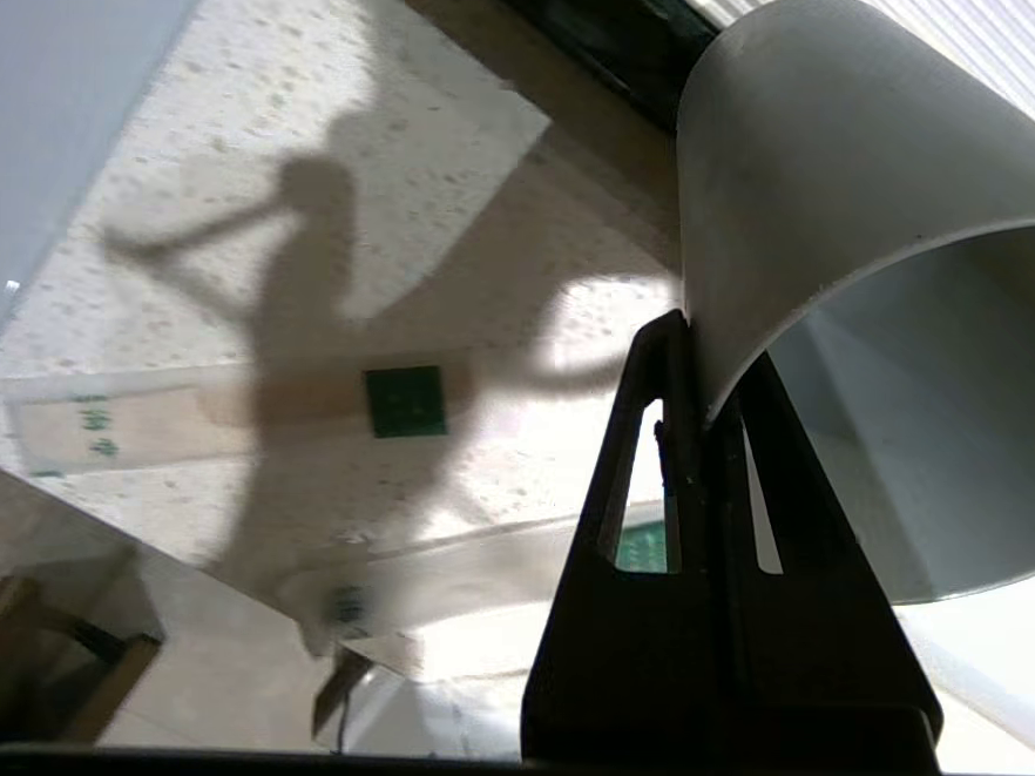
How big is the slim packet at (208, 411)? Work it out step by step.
Physical span ≈ 17.2 cm
Edges: (13, 429), (475, 387)
Span in the image = √((475 - 13)² + (429 - 387)²) = 464 px
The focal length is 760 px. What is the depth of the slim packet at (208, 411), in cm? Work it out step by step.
Depth = focal length × physical span / span in the image = 760 × 17.2 / 464 = 28.2 cm
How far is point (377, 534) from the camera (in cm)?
31.1
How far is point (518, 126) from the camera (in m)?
0.27
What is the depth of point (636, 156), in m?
0.27
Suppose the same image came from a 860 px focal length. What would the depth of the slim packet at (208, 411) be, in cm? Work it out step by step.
Depth = focal length × physical span / span in the image = 860 × 17.2 / 464 = 31.9 cm
